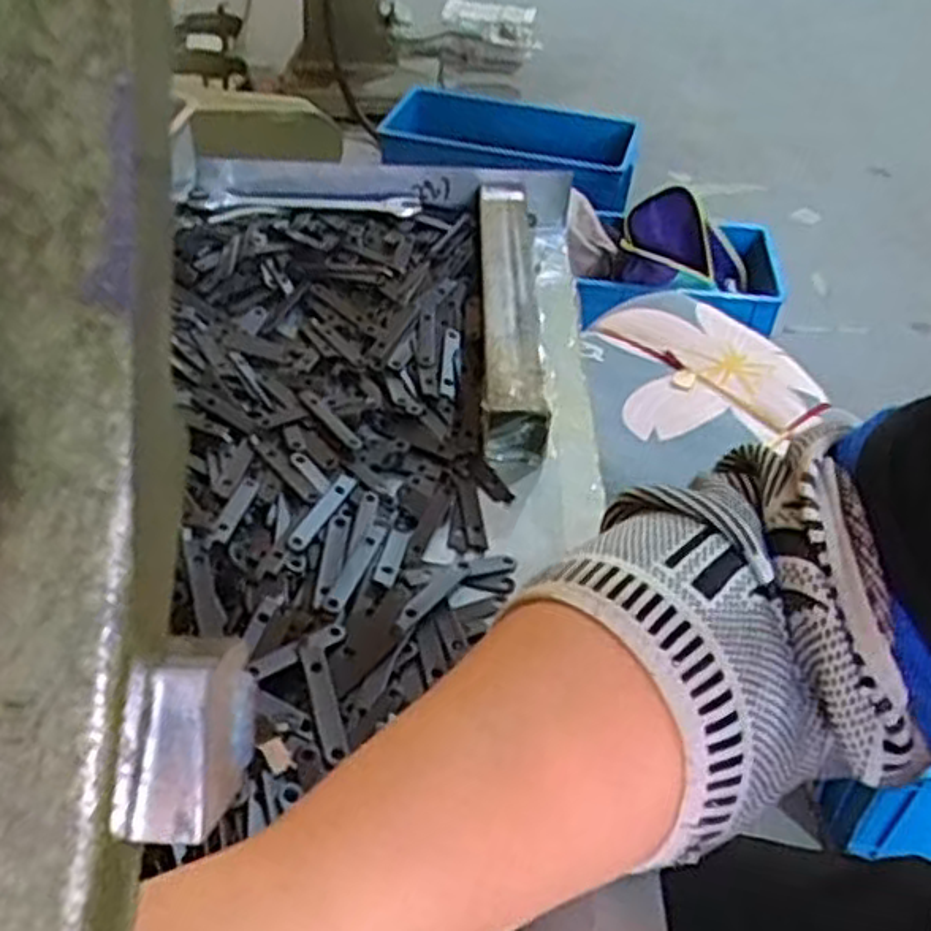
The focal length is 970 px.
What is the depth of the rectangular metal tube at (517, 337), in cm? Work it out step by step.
Edge pixels: (511, 188), (517, 482)
True span ≈ 16.2 cm
Span in the image = √((517 - 511)² + (482 - 188)²) = 294 px
Depth = focal length × true span / span in the image = 970 × 16.2 / 294 = 53.4 cm
